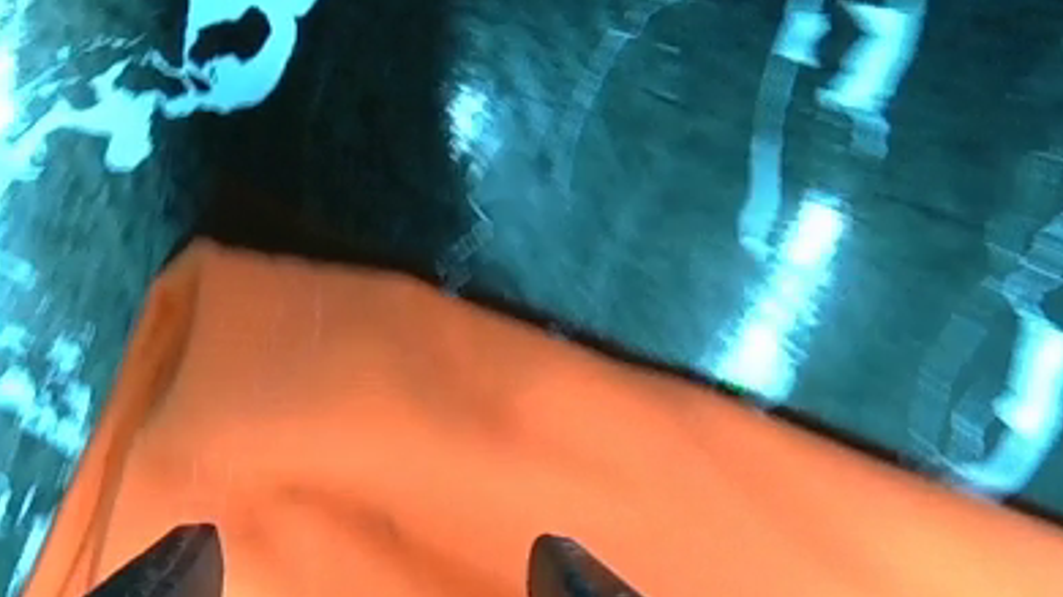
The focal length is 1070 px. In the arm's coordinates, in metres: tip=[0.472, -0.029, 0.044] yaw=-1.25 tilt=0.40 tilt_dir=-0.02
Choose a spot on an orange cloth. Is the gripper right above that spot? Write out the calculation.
Orange cloth: at (380, 440)
Where the gripper would land: (352, 449)
Offset right in the picture ≈ 0.005 m
Offset up in the picture ≈ 0.002 m
Picture right, in the arm's axes = (cos(yaw), sin(yaw)) = (cos(-1.25), sin(-1.25)) = (0.315, -0.949)
Picture up, in the arm's axes = (-sin(yaw), cos(yaw)) = (0.949, 0.315)
Move = offset right · picture right + offset up · picture up = 0.005 · (0.315, -0.949) + 0.002 · (0.949, 0.315) = (0.003, -0.004) m
Target = tip + move = (0.472, -0.029) + (0.003, -0.004) = (0.475, -0.033) m
Length of the move = √(0.003² + (-0.004)²) = 0.005 m
Lined up (within 0.02 m)? 0.005 < 0.02, so yes
